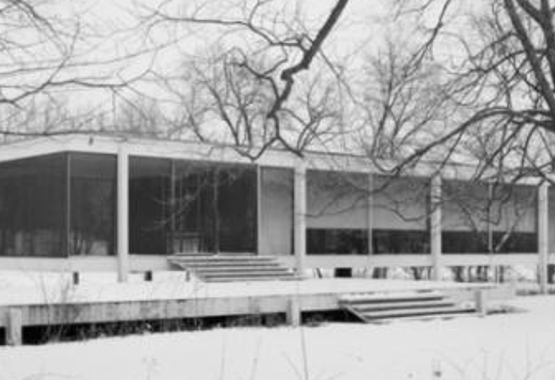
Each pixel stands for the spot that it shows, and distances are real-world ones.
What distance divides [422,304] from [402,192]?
712 centimetres

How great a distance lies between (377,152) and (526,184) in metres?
12.4

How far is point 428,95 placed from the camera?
1543 centimetres

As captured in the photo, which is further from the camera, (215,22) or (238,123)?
(238,123)

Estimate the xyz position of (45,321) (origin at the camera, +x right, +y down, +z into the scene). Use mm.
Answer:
(-2976, 1686, 11349)

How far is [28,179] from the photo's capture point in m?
19.2

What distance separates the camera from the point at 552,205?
94.5ft

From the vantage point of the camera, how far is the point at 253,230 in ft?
69.4

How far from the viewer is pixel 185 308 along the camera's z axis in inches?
501

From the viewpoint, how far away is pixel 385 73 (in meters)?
23.0

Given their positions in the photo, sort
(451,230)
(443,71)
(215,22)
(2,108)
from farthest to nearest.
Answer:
(451,230)
(443,71)
(2,108)
(215,22)

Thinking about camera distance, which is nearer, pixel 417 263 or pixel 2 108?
pixel 2 108

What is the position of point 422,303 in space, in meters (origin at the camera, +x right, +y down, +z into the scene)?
(2.53, 1.99, 16.03)

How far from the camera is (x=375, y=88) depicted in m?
26.4

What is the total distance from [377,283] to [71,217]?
6.26 meters

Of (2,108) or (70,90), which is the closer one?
(70,90)

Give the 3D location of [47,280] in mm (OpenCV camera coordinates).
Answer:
(-4940, 1934, 18962)

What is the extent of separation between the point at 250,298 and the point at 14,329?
3.89 m

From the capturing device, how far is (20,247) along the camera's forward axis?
1933 centimetres

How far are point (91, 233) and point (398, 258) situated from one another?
915cm

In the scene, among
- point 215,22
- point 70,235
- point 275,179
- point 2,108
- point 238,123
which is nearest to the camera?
point 215,22

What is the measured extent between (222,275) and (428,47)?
8.93 meters

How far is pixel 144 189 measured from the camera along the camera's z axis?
19192mm
